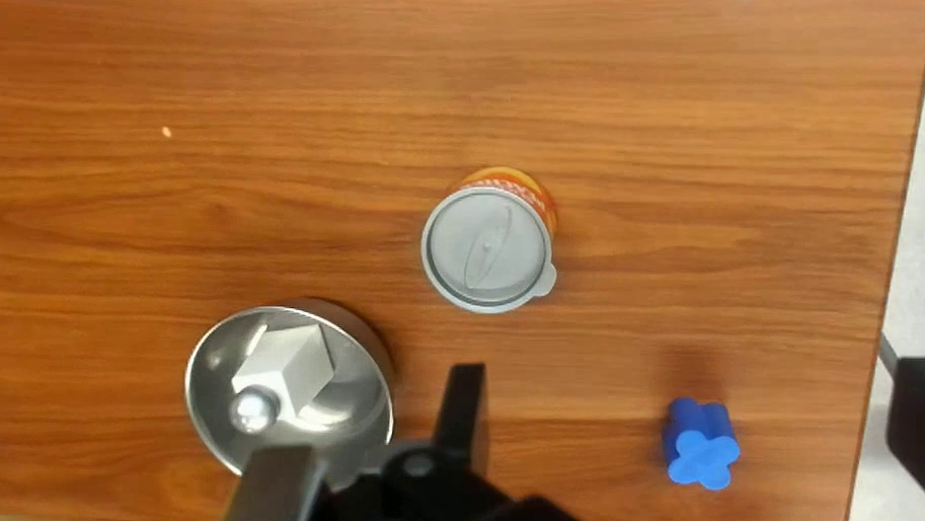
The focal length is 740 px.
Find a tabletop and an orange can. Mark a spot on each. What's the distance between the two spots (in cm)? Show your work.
Tabletop: at (681, 94), depth ≈ 39.1 cm
Orange can: at (487, 250), depth ≈ 37.8 cm
Gap across the image ≈ 13.0 cm
Depth gap = 39.1 - 37.8 = 1.3 cm
Distance = √(gap across the image² + depth gap²) = √(13.0² + 1.3²) = 13.1 cm
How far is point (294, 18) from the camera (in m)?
0.39
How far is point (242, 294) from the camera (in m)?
0.45
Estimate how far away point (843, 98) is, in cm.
38.6
